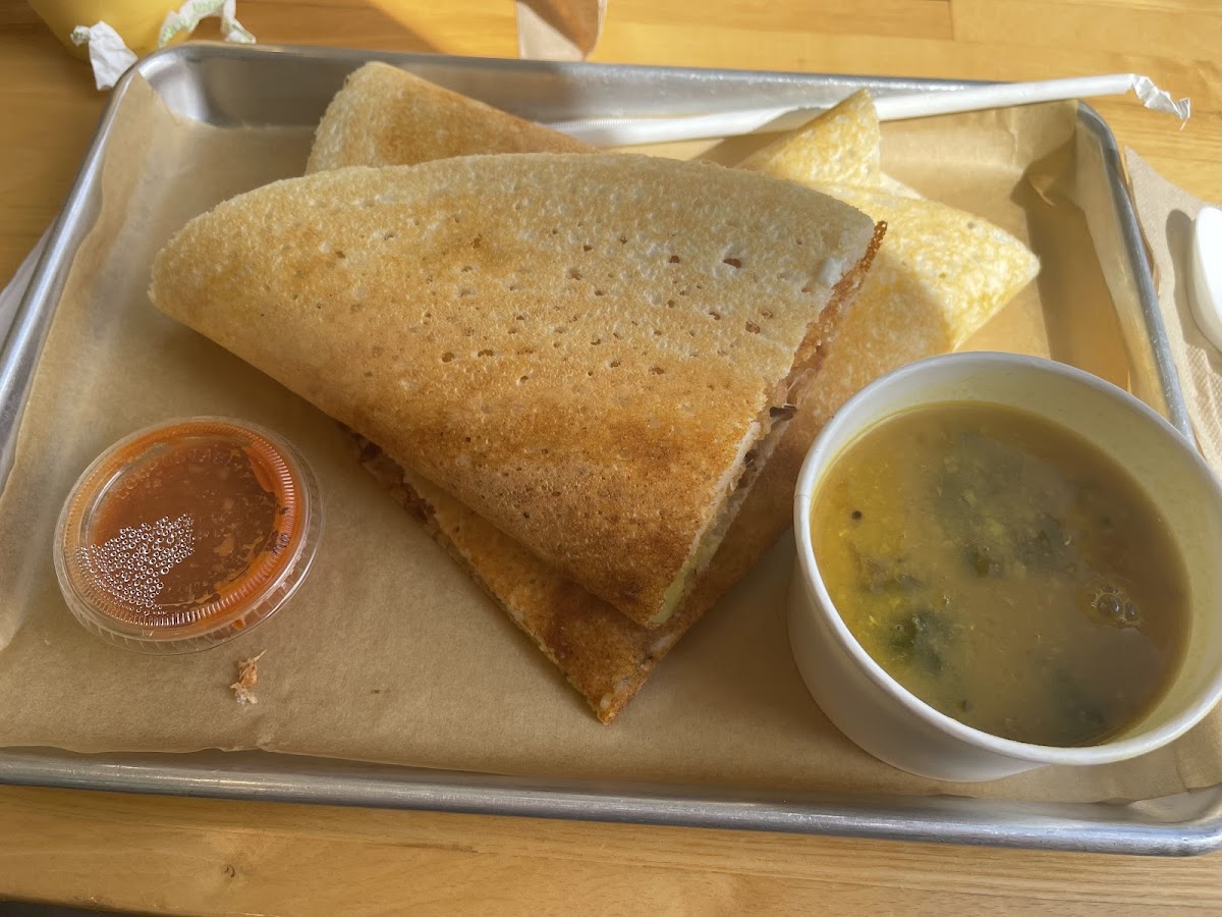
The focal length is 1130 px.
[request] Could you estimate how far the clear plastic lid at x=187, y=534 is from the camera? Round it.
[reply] approximately 28 cm
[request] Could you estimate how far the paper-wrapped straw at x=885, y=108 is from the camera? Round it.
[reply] approximately 35 cm
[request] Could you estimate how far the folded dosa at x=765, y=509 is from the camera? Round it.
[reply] approximately 28 cm
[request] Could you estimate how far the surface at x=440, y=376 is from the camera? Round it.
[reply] approximately 27 cm
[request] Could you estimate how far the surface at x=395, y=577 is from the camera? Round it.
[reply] approximately 28 cm
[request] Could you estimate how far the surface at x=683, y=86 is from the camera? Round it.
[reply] approximately 36 cm
